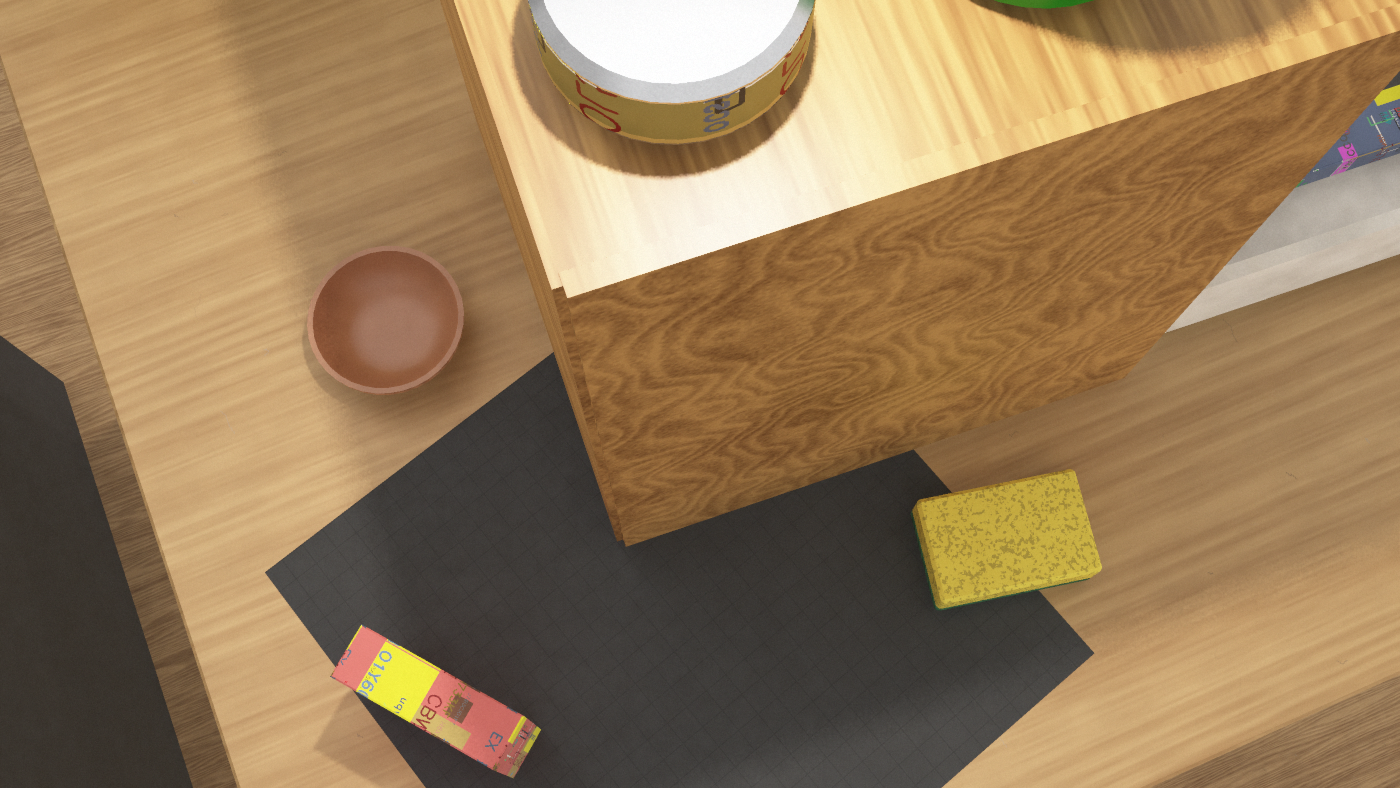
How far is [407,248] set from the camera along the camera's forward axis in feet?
2.75

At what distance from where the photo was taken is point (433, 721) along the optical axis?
2.339 ft

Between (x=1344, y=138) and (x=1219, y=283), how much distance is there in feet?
0.48

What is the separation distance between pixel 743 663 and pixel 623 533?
9.4 cm

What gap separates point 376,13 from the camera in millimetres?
910

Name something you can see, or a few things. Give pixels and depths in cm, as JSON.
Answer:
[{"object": "box", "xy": [436, 702], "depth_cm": 71.5}, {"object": "bowl", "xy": [386, 320], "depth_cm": 85.2}]

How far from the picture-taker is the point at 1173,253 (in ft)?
2.08

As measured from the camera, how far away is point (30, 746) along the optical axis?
3.829 ft

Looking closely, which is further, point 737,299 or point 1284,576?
point 1284,576

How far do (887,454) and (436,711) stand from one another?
273mm

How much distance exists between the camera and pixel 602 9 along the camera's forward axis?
0.44m

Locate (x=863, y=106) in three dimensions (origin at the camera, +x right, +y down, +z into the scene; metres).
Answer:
(0.050, -0.088, 0.471)

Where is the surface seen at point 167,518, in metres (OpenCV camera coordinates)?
(-0.284, 0.066, 0.824)

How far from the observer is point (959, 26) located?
18.84 inches

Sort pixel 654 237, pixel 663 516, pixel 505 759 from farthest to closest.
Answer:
pixel 663 516, pixel 505 759, pixel 654 237

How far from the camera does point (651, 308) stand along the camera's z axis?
48.5 cm

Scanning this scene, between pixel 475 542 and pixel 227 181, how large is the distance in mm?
257

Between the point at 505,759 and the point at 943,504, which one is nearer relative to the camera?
the point at 505,759
